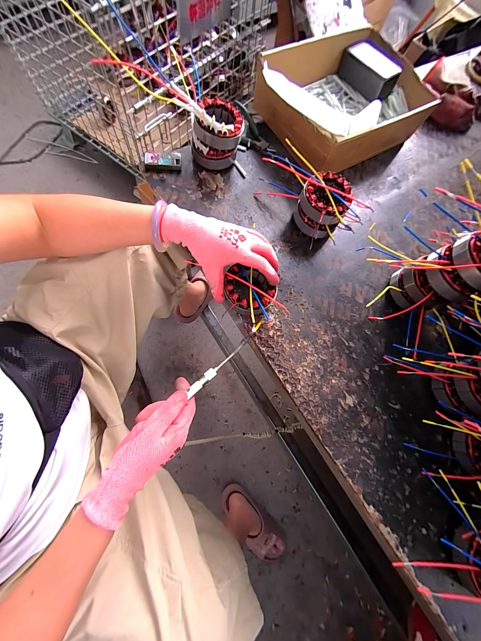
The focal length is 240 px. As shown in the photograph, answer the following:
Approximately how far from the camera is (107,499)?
9.56 inches

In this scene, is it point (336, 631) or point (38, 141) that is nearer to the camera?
point (336, 631)

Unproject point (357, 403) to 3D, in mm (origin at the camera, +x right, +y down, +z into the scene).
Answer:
(189, 133, 391)

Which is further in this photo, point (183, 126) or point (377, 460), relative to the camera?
point (183, 126)

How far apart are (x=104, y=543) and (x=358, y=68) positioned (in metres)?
0.933

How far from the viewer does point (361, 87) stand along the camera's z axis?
0.559 metres

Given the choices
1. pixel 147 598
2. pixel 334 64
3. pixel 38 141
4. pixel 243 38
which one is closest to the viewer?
pixel 147 598

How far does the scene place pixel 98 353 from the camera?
1.389ft

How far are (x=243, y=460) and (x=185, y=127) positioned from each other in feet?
4.360

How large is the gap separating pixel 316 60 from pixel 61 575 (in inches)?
35.93

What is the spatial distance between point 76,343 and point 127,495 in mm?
256

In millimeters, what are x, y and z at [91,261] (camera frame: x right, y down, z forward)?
(-223, -89, 364)

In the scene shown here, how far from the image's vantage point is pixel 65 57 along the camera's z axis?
0.808 metres

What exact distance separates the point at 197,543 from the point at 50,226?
56.1cm

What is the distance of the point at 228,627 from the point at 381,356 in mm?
502

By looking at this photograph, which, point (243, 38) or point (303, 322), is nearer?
point (303, 322)

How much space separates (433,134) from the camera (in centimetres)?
60.4

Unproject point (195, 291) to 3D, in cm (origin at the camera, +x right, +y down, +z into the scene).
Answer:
(-13.3, -8.7, 72.3)

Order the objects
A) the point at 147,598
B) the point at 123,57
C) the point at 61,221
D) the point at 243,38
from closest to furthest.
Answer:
the point at 61,221, the point at 147,598, the point at 123,57, the point at 243,38

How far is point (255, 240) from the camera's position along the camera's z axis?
35.9 cm

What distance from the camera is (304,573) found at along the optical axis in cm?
75.1

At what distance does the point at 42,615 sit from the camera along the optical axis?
218 millimetres

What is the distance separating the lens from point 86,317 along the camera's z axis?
1.301 ft
